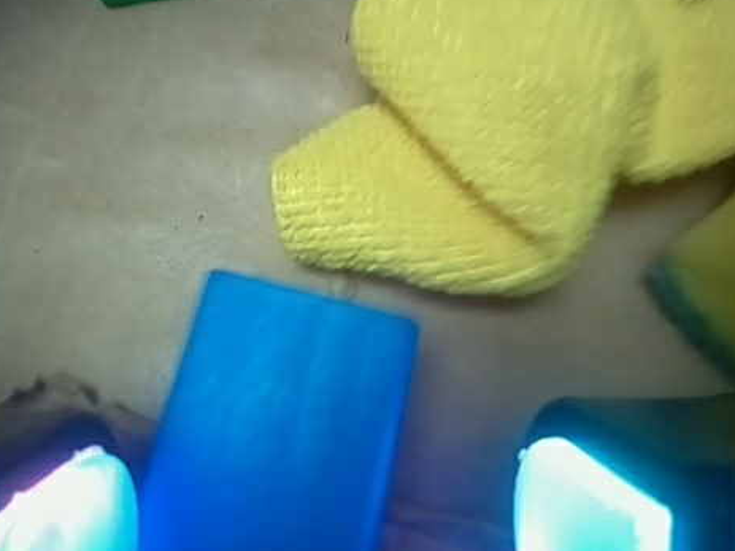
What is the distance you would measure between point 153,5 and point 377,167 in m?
0.06

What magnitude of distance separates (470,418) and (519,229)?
31 millimetres

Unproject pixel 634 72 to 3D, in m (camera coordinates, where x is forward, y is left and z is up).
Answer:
(0.071, -0.036, 0.027)

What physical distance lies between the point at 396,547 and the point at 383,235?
4.6 cm

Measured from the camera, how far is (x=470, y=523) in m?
0.08

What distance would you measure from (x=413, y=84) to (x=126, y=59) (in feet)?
0.20

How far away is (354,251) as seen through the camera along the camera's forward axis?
0.08 metres

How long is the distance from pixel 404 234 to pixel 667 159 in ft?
0.14

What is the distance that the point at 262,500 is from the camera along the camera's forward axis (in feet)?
0.20

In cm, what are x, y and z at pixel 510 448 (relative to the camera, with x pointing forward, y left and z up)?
(8.4, -2.2, -2.7)

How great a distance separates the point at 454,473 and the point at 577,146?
0.05 meters

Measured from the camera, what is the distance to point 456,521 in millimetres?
80

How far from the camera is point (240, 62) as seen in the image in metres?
0.10

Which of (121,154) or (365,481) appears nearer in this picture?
(365,481)

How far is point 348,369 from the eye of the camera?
0.07 metres

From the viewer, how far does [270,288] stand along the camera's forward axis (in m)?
0.07

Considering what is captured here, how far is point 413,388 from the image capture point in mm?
86

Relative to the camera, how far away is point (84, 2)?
3.95 inches

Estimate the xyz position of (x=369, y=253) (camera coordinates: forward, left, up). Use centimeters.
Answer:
(8.3, 0.0, 0.3)

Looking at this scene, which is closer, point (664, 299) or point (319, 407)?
point (319, 407)

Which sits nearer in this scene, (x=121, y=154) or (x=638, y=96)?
(x=638, y=96)
